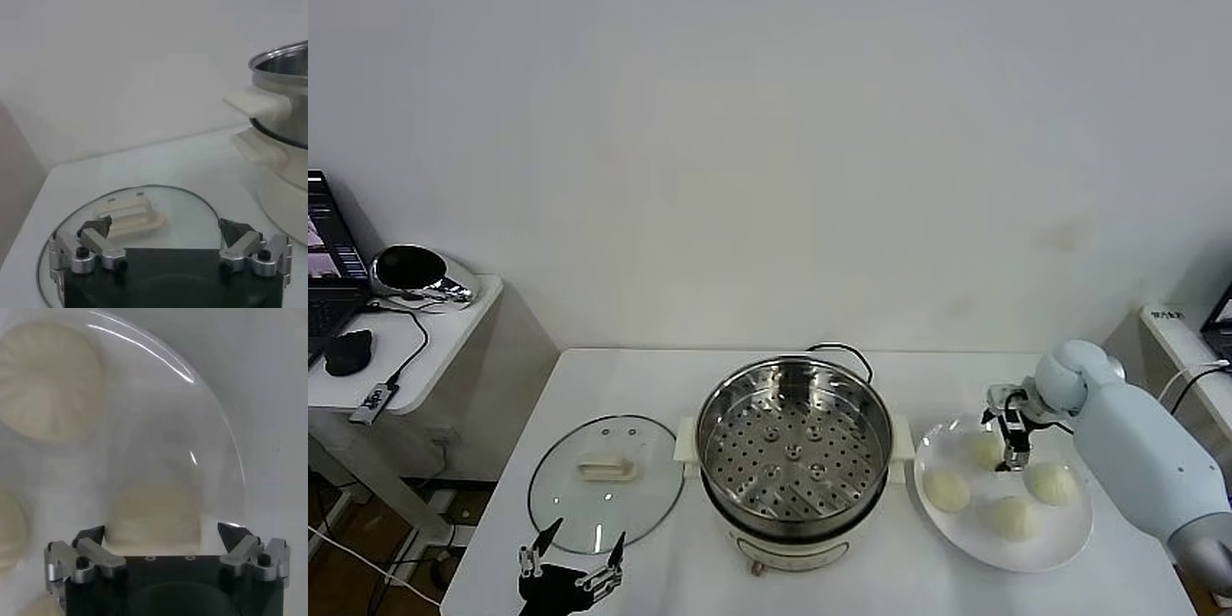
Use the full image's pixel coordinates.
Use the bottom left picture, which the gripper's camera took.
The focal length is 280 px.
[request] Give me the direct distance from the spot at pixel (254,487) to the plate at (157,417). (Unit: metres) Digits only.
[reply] 0.122
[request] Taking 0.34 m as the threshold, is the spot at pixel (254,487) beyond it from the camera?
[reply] Nope.
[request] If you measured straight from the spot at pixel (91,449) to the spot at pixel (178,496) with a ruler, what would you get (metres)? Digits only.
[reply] 0.084
